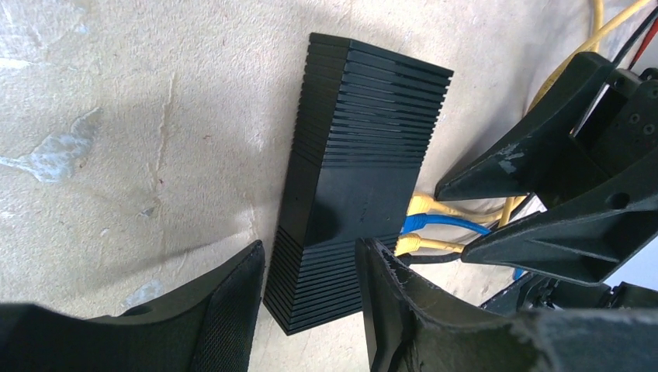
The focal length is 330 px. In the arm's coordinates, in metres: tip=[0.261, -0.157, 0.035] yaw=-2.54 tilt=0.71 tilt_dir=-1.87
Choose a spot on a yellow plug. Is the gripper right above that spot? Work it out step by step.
Yellow plug: pixel (410, 242)
Going straight down, the gripper lands at: (312, 240)
Offset right in the image ≈ 0.077 m
Offset up in the image ≈ -0.034 m
Image right, in the arm's axes = (cos(yaw), sin(yaw)) = (cos(-2.54), sin(-2.54)) = (-0.824, -0.566)
Image up, in the arm's axes = (-sin(yaw), cos(yaw)) = (0.566, -0.824)
Move = offset right × image right + offset up × image up = 0.077 × (-0.824, -0.566) + (-0.034) × (0.566, -0.824) = (-0.083, -0.016) m
Target = tip + move = (0.261, -0.157) + (-0.083, -0.016) = (0.178, -0.173) m
Length of the move = √((-0.083)² + (-0.016)²) = 0.085 m
Lined up (within 0.02 m)? 0.085 ≥ 0.02, so no
